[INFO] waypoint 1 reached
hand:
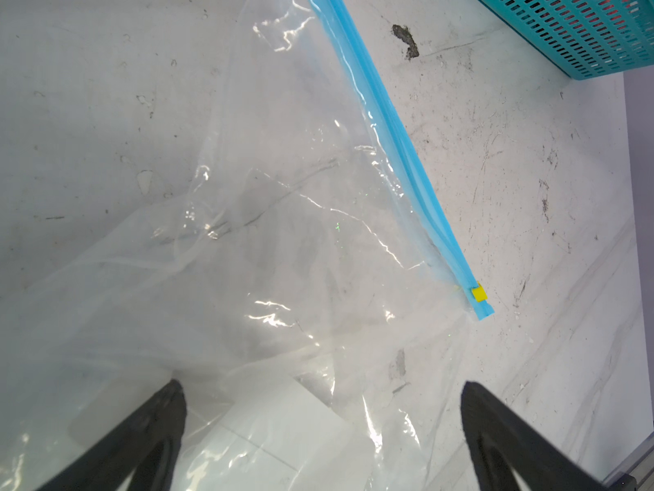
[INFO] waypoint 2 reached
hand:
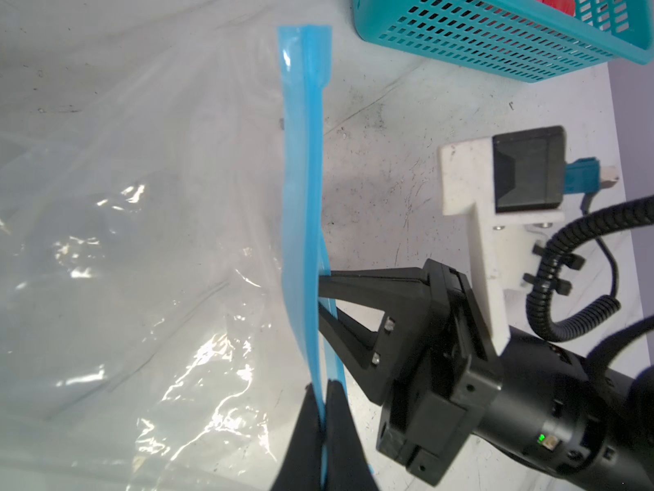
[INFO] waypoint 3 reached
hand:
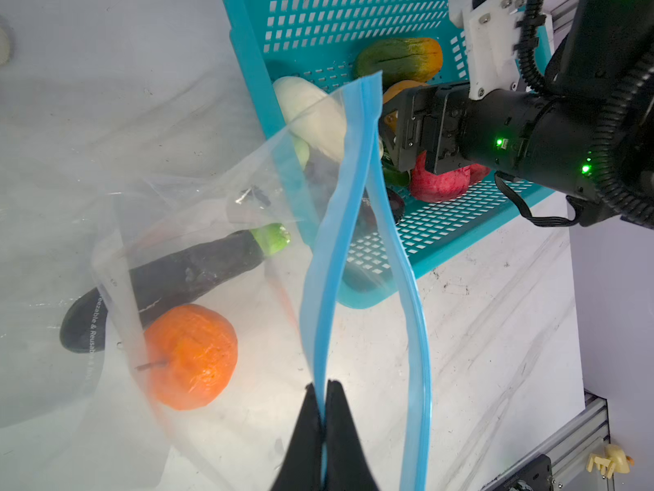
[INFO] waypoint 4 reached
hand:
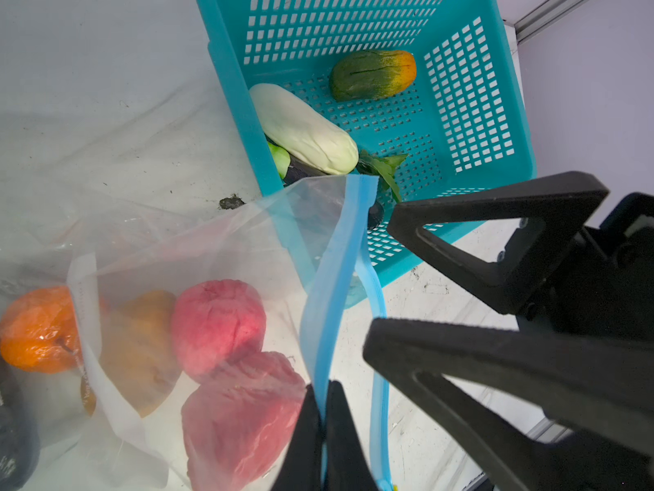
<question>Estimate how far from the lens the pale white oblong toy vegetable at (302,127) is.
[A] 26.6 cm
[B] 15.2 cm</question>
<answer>[A]</answer>
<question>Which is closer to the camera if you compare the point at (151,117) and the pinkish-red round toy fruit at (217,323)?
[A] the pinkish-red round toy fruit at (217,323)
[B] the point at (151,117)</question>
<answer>[A]</answer>
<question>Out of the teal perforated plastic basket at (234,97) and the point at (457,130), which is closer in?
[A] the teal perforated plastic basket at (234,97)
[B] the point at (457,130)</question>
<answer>[A]</answer>
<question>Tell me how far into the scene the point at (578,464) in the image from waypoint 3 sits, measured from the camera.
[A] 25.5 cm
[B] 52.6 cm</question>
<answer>[B]</answer>
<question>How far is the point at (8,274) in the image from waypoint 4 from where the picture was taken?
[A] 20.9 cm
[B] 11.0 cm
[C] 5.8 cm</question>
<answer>[A]</answer>
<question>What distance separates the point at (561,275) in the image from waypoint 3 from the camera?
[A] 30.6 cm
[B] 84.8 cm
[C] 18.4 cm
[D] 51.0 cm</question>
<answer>[D]</answer>
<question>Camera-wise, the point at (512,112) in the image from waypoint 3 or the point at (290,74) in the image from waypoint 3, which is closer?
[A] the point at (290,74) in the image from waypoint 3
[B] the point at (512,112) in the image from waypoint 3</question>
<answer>[B]</answer>
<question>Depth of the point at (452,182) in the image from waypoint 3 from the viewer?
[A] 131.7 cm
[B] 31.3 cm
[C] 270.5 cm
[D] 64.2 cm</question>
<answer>[B]</answer>
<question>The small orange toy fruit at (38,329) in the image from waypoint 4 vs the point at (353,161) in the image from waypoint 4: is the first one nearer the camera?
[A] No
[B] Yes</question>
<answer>[B]</answer>
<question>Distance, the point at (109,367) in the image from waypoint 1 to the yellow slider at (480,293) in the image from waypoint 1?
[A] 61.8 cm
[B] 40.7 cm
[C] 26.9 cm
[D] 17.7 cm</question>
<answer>[C]</answer>
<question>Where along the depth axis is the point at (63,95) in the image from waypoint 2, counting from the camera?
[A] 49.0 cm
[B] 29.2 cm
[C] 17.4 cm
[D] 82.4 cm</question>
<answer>[C]</answer>
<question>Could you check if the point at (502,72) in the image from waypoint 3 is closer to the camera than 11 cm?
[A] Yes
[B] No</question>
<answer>[B]</answer>
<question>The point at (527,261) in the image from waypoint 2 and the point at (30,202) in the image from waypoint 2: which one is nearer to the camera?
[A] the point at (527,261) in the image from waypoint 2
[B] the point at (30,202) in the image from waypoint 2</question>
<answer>[A]</answer>
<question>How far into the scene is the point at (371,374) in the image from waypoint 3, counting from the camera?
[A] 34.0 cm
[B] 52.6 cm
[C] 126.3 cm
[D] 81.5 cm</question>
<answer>[A]</answer>
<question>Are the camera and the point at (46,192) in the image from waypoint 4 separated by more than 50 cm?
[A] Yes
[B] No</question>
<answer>[B]</answer>
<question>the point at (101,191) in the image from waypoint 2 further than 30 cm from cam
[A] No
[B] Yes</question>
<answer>[A]</answer>
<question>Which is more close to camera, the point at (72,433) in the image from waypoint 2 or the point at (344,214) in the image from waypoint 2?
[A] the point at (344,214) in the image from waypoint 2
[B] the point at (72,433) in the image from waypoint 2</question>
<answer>[B]</answer>
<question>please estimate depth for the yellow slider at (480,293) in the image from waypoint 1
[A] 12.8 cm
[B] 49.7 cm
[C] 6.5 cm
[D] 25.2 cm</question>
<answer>[D]</answer>
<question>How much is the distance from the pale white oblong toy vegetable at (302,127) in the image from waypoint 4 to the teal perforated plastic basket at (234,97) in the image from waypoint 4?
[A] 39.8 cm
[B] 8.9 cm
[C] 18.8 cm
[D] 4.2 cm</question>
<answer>[B]</answer>
